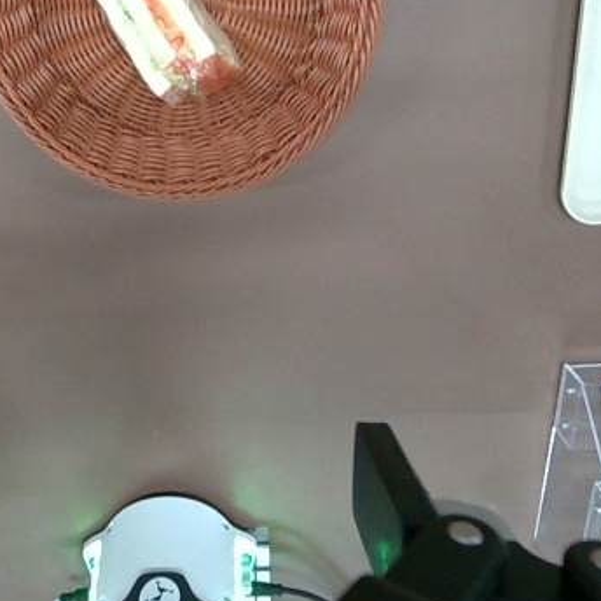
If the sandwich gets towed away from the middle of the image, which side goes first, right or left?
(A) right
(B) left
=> (B)
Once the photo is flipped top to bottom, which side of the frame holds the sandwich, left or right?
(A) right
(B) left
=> (B)
